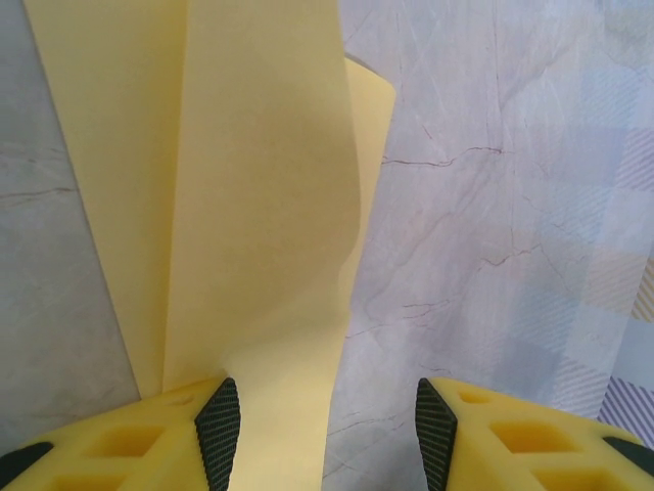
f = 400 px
How far does the arm still need to advance before the fingertips are even with the yellow creased paper sheet at pixel (280, 355), in metres? Digits only.
0.011
Tell me which way, left or right, the TCP should go for the yellow creased paper sheet at pixel (280, 355).
left
